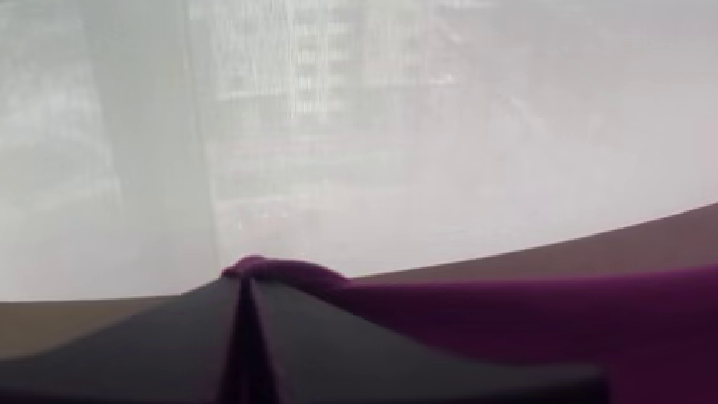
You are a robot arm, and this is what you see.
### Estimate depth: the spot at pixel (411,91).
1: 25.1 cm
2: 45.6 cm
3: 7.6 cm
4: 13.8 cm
2

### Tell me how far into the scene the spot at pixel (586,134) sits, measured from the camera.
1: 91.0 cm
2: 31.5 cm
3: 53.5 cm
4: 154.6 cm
3

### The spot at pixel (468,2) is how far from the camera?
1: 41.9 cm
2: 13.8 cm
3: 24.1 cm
1

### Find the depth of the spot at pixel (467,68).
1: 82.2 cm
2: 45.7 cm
2

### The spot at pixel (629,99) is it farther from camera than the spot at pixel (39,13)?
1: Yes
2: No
1

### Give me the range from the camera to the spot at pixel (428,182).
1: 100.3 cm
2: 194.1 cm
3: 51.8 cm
3

